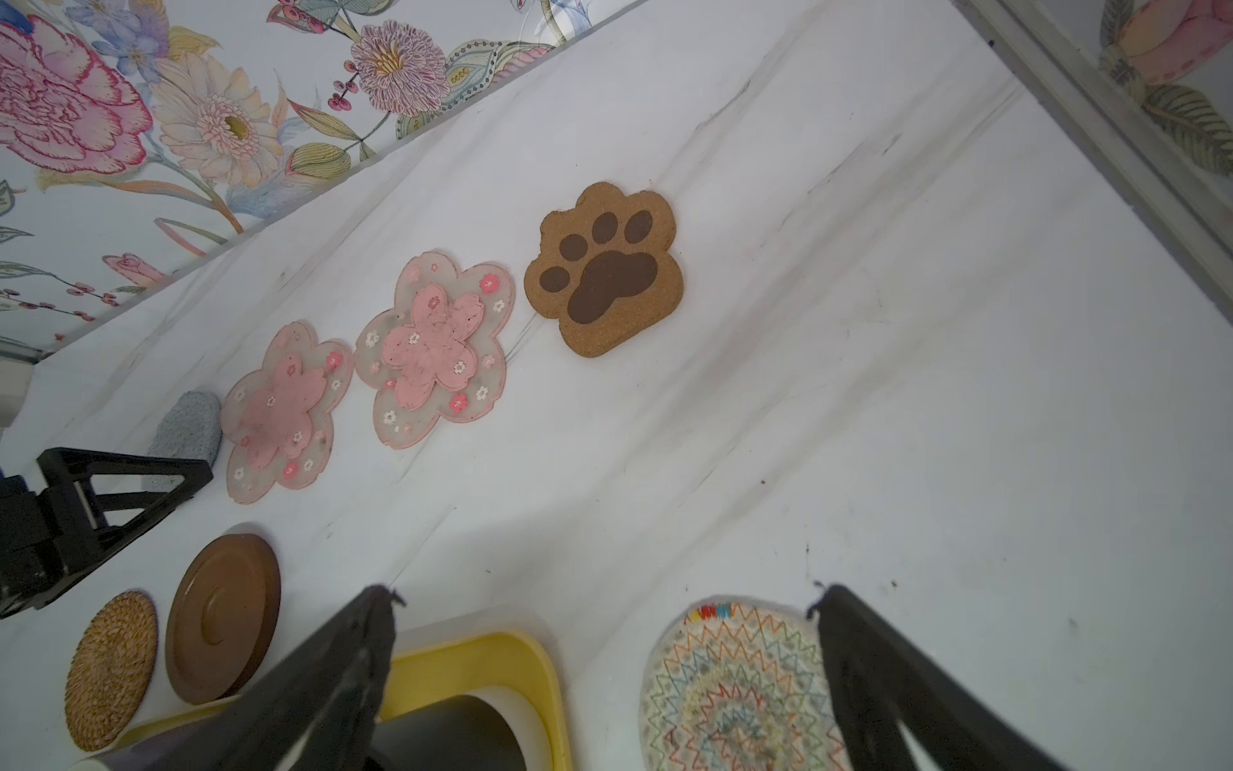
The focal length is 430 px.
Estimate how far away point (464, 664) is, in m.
0.25
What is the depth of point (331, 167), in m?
0.50
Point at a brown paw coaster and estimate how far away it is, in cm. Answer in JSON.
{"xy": [605, 279], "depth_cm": 30.0}
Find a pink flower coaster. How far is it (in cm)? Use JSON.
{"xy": [276, 419], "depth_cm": 38.3}
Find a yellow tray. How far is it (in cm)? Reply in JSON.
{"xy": [434, 673], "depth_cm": 26.0}
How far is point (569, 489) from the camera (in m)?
0.27
